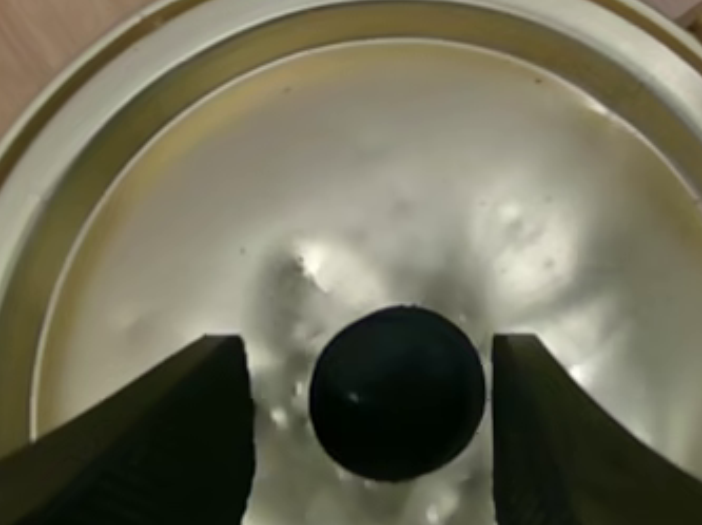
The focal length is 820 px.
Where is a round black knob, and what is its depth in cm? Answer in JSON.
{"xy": [397, 382], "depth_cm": 11.7}
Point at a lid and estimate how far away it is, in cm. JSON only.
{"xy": [338, 131], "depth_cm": 16.2}
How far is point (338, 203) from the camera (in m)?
0.159
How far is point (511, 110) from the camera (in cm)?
16.3
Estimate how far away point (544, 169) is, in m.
0.160
